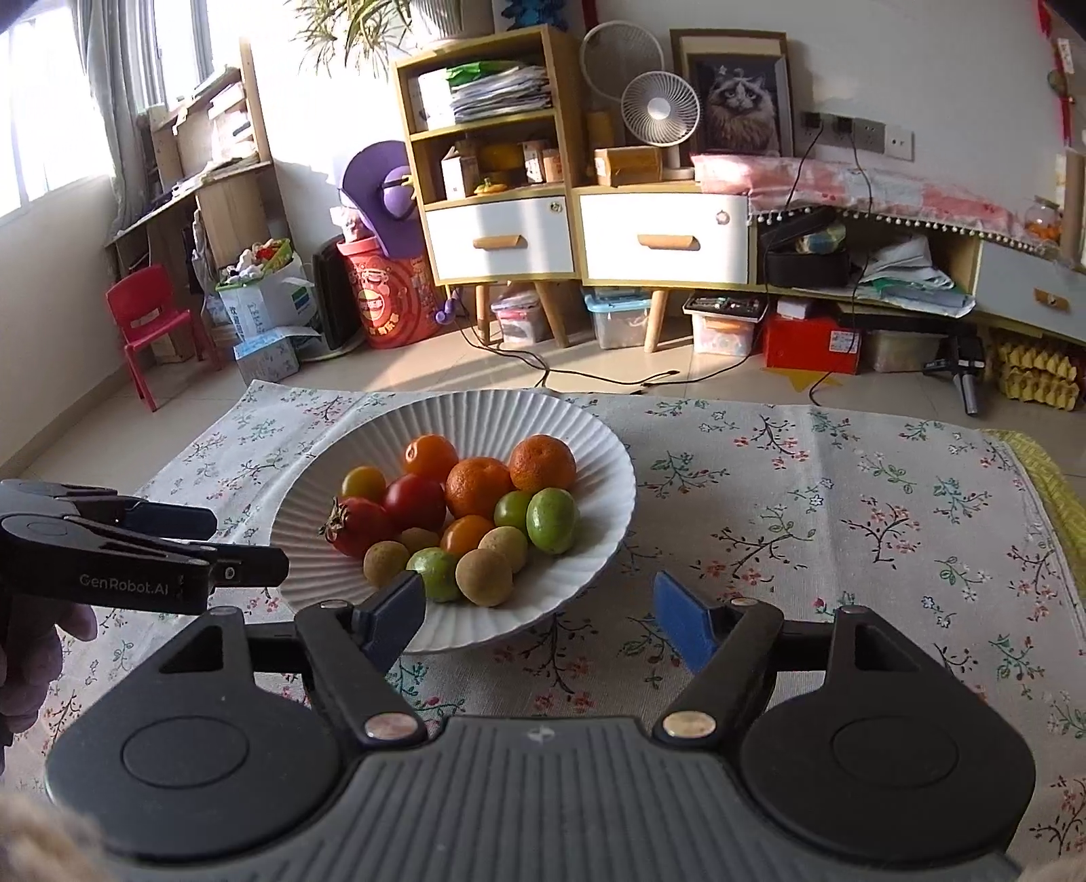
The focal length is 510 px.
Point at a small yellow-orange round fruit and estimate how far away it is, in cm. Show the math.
Position in the image: (541, 463)
Endpoints: (509, 468), (574, 459)
Apparent span = sqrt((574 - 509)^2 + (468 - 459)^2) = 66 px
Real span: about 3.5 cm
Depth = focal length * real span / apparent span = 510 * 3.5 / 66 = 27.0 cm
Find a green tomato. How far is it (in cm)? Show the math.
Position in the image: (552, 509)
Endpoints: (545, 551), (558, 488)
Apparent span = sqrt((558 - 545)^2 + (551 - 488)^2) = 64 px
Real span: about 3.1 cm
Depth = focal length * real span / apparent span = 510 * 3.1 / 64 = 24.7 cm
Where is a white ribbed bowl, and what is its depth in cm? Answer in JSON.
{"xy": [488, 420], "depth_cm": 33.6}
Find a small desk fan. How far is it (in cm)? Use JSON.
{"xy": [662, 108], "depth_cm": 87.6}
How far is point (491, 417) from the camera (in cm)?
33.7
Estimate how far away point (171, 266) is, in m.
1.589
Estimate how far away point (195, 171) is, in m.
1.583
